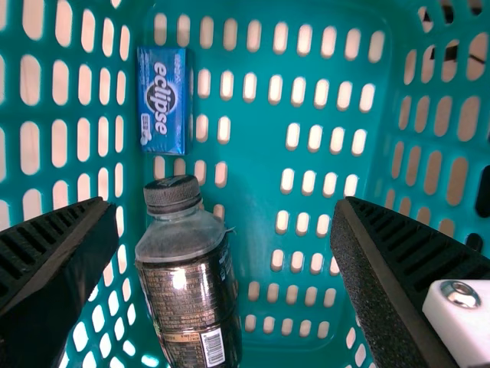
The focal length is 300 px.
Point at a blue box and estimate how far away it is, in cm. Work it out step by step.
Location: (164, 68)
Endpoints: (164, 48), (164, 152)
Apparent size = 152 − 48 = 104 px
Physical size ≈ 7.4 cm
Depth = focal length × physical size / apparent size = 300 × 7.4 / 104 = 21.3 cm
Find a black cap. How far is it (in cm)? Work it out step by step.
Location: (171, 195)
Endpoints: (145, 200), (199, 188)
Apparent size = √((199 − 145)² + (200 − 188)²) = 55 px
Physical size ≈ 3.8 cm
Depth = focal length × physical size / apparent size = 300 × 3.8 / 55 = 20.7 cm
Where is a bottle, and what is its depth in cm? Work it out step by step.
Location: (189, 285)
Endpoints: (141, 283), (232, 267)
Apparent size = √((232 − 141)² + (283 − 267)²) = 92 px
Physical size ≈ 6.7 cm
Depth = focal length × physical size / apparent size = 300 × 6.7 / 92 = 21.8 cm
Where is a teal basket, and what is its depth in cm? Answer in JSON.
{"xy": [329, 100], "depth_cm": 23.4}
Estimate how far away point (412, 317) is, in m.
0.064
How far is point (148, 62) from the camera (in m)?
0.211
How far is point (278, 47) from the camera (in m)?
0.226
